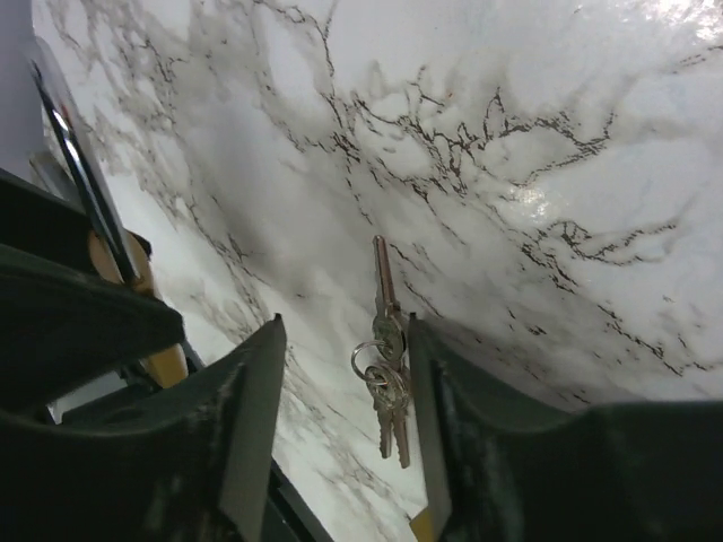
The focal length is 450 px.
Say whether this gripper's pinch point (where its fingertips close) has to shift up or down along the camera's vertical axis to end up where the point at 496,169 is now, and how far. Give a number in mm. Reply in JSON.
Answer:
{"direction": "up", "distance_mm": 48}

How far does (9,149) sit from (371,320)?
17.21 inches

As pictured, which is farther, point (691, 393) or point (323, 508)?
point (323, 508)

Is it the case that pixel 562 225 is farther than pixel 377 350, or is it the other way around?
pixel 377 350

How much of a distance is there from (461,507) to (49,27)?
1.317 feet

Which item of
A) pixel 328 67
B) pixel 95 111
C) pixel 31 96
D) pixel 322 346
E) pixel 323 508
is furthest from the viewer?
pixel 31 96

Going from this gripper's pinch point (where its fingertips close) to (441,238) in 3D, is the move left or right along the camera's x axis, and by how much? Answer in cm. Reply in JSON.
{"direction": "right", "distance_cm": 3.0}

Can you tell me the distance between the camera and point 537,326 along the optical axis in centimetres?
12.3

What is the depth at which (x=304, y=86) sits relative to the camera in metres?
0.159

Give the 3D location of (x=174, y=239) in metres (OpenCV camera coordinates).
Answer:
(-0.113, -0.020, 0.262)

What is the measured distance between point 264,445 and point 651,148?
0.383 ft

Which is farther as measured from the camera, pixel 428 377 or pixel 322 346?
pixel 322 346

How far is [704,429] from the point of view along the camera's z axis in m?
0.033

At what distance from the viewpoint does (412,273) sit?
0.486 feet

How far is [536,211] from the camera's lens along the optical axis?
115 millimetres

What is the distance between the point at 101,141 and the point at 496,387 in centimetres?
31.8

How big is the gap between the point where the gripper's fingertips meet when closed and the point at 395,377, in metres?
0.029

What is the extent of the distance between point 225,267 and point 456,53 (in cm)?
15.8

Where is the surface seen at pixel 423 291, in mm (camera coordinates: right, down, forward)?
(19, 6, 147)

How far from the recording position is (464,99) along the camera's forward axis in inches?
4.73

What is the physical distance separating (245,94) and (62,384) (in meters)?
0.126

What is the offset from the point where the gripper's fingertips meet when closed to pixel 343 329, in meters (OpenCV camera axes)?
(-0.002, 0.003, 0.030)

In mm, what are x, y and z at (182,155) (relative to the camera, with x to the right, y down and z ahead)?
(-95, -62, 230)

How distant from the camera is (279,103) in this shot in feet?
0.558

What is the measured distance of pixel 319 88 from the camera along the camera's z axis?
0.155m

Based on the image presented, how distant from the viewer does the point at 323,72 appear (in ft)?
0.497

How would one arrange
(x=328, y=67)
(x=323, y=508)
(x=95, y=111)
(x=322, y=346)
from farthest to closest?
(x=95, y=111)
(x=323, y=508)
(x=322, y=346)
(x=328, y=67)
